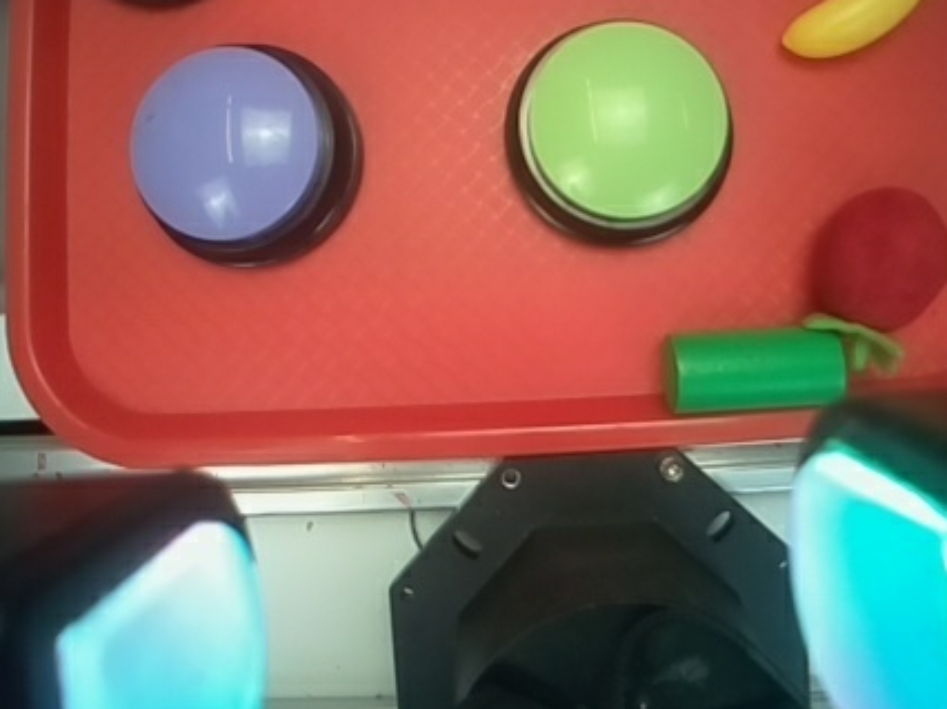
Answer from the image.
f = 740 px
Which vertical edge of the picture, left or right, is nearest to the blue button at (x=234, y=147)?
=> left
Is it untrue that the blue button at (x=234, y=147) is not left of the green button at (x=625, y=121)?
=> yes
